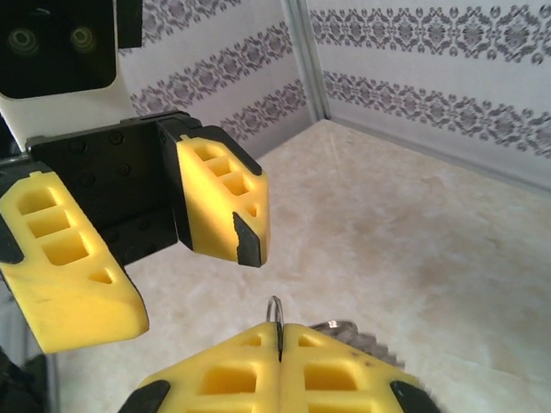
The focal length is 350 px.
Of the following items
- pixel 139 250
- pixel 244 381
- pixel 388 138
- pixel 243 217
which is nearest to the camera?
pixel 244 381

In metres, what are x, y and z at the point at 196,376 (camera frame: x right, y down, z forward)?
(-0.015, 0.032, 0.066)

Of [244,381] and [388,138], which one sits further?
[388,138]

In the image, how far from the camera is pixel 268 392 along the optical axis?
6.0 cm

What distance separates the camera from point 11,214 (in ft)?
0.346

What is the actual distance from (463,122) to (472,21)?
15.9 cm

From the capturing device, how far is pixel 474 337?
37.9 centimetres

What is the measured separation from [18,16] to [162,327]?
48.4 centimetres

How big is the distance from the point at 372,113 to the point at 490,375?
561 mm

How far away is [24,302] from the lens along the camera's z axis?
3.71 inches

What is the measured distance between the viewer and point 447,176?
58.3cm

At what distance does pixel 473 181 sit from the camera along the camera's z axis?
1.828 feet

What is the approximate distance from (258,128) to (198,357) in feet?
2.651

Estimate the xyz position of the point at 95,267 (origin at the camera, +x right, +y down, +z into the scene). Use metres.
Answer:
(-0.051, 0.017, 0.099)

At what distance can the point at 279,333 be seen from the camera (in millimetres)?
84

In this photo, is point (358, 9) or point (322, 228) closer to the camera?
point (322, 228)

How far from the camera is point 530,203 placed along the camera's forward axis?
490 mm
